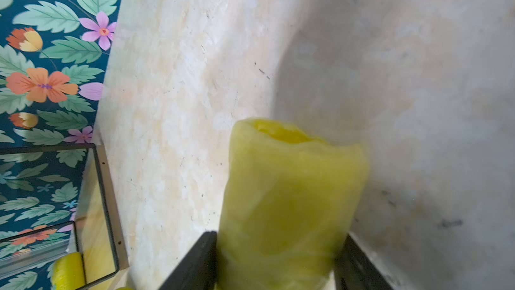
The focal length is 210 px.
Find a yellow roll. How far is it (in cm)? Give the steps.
Position in the image: (282, 286)
Edges: (222, 214), (347, 230)
Span in the image = sqrt((347 - 222)^2 + (230 - 214)^2) = 126 px
Actual span ≈ 4.9 cm
Depth = focal length * actual span / span in the image = 210 * 4.9 / 126 = 8.2 cm
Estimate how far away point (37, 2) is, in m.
0.30
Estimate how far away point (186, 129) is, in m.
0.20
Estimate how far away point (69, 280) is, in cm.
40.2
